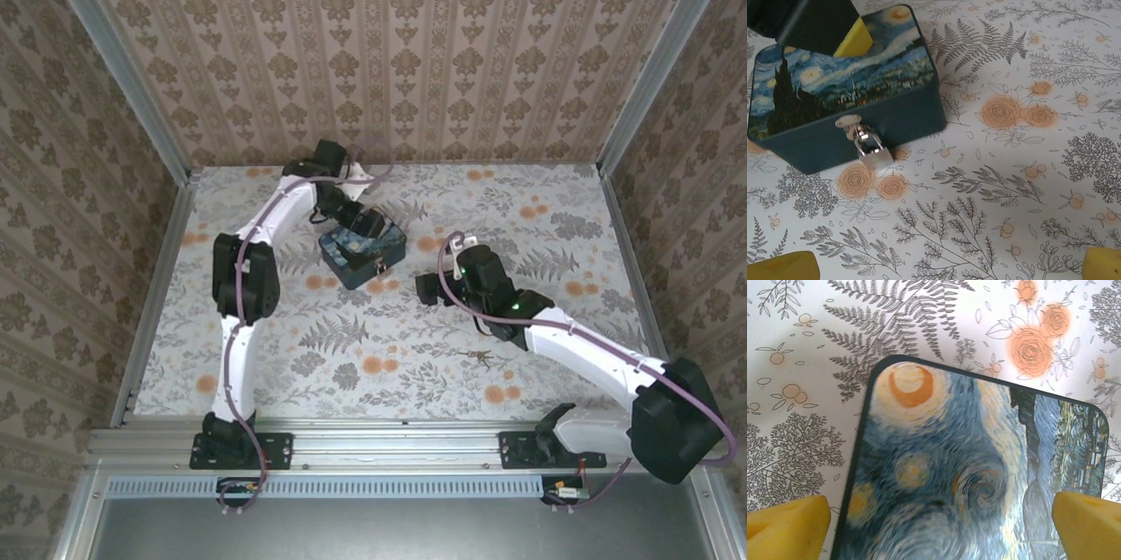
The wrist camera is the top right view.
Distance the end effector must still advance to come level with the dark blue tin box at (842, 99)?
16.2 cm.
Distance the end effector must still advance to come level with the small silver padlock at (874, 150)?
17.2 cm.
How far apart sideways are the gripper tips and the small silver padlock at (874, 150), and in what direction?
Left 7.1 cm.
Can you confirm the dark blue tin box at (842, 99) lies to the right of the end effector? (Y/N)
N.
